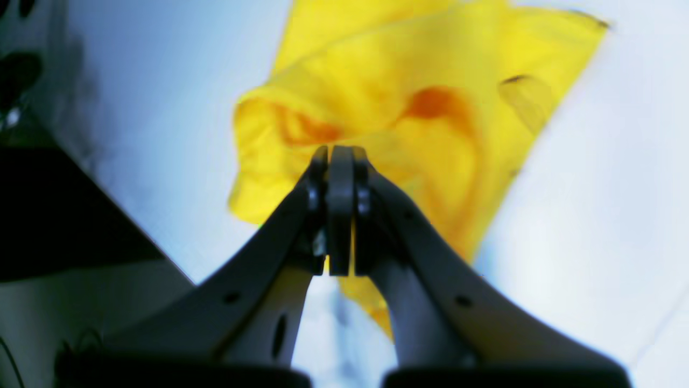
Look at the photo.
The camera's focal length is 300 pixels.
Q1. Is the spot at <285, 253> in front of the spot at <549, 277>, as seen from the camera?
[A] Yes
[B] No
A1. A

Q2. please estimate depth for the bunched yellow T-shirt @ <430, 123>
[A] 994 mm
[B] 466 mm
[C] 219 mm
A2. C

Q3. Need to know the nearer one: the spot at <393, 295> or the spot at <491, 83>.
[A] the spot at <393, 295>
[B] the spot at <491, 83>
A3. A

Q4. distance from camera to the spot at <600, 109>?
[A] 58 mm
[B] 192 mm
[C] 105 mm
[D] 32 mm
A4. B

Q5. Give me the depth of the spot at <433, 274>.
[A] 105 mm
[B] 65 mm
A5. B

